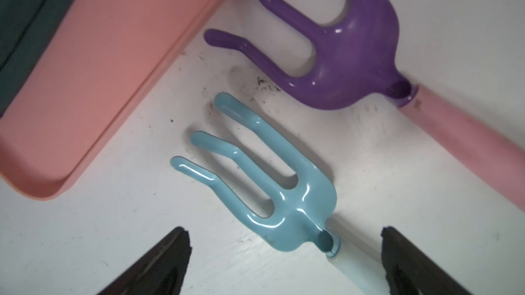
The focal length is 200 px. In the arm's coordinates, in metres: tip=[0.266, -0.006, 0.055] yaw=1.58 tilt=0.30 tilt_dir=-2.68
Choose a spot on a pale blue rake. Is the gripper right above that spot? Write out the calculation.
Pale blue rake: at (292, 202)
Going straight down, the gripper lands at: (291, 189)
Error right in the picture ≈ 0.001 m
Error up in the picture ≈ -0.009 m
Picture right, in the arm's axes = (cos(yaw), sin(yaw)) = (cos(1.58), sin(1.58)) = (-0.009, 1.000)
Picture up, in the arm's axes = (-sin(yaw), cos(yaw)) = (-1.000, -0.009)
Move = error right × picture right + error up × picture up = 0.001 × (-0.009, 1.000) + (-0.009) × (-1.000, -0.009) = (0.009, 0.001) m
New position = tip + move = (0.266, -0.006) + (0.009, 0.001) = (0.275, -0.005) m
Length of the move = √(0.009² + 0.001²) = 0.009 m
Lined up (within 0.02 m)? 0.009 < 0.02, so yes
